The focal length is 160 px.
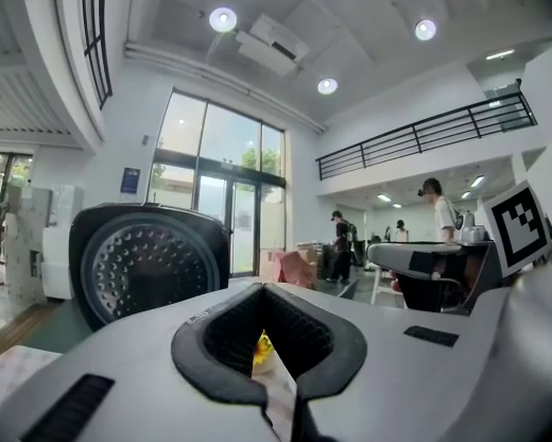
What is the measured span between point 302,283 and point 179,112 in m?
4.424

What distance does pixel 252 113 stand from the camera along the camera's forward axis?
159.27 inches

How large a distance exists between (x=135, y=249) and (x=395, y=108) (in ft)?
18.241

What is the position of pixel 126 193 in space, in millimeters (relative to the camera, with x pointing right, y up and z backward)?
(-2538, 415, -2076)

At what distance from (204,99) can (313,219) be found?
15.329 ft

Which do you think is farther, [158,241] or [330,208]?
[330,208]

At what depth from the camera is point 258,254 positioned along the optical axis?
4.055 m

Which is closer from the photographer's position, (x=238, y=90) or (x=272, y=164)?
(x=238, y=90)

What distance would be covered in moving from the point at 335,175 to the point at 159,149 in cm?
478.7

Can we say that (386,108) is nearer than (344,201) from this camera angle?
Yes

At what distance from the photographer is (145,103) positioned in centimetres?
217.0

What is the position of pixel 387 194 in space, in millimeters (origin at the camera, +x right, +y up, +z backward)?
(3653, 777, -4705)

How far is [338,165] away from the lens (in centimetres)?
481.3

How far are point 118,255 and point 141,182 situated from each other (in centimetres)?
306.5

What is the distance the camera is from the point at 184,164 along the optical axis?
2.945 meters

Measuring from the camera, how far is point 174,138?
278.8 cm

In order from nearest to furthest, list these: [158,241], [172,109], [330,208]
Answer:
[158,241]
[172,109]
[330,208]

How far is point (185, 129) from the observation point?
293.7cm

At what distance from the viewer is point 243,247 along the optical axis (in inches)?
151.03

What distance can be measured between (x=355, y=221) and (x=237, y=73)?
6917mm

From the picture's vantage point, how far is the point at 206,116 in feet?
10.710

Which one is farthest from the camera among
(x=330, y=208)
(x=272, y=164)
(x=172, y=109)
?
(x=330, y=208)

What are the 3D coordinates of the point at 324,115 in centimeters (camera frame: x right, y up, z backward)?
(182.7, 378.7, -506.9)
